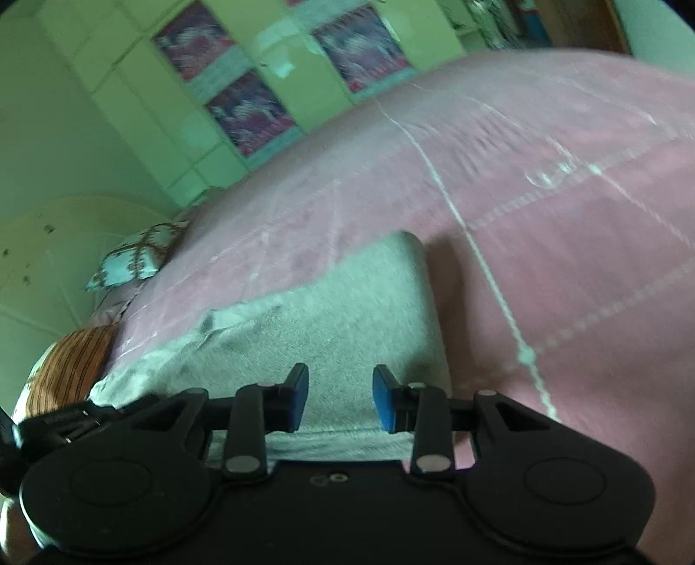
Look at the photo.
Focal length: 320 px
(1) Tell me the distance from the viewpoint to point column 192, row 194.
Solution: Approximately 1.88 m
(2) Checking: how far is point column 587, row 342 from my camera right now?
Solution: Approximately 0.14 m
(3) quick check: point column 186, row 117 or point column 369, row 28 closer to cam?
Solution: Point column 369, row 28
(4) which of point column 319, row 30 and point column 257, row 446 does the camera see from farther away
Solution: Point column 319, row 30
(5) Tell me how far into the scene point column 114, row 163 sits, measured from the camera.
Solution: Approximately 1.45 m
(6) How far does point column 587, row 342 sit from point column 186, row 117?
Solution: Approximately 2.09 m
